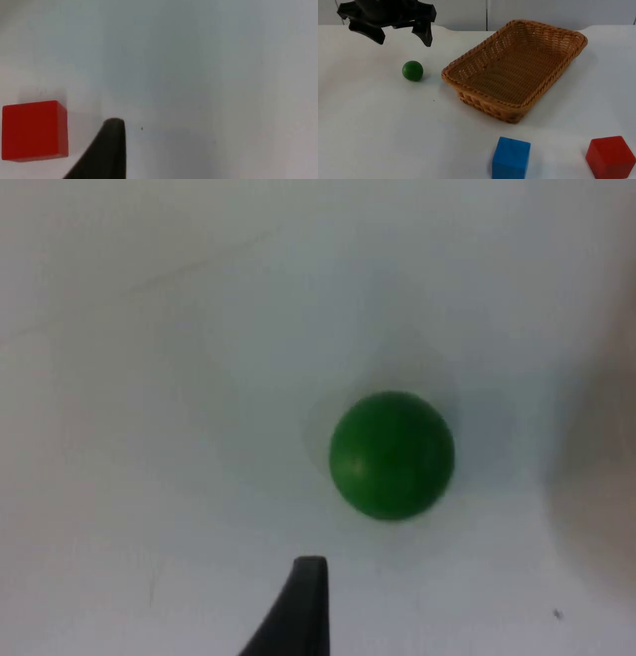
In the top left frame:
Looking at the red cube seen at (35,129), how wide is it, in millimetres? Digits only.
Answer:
61
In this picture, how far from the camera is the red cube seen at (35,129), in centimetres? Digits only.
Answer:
32.4
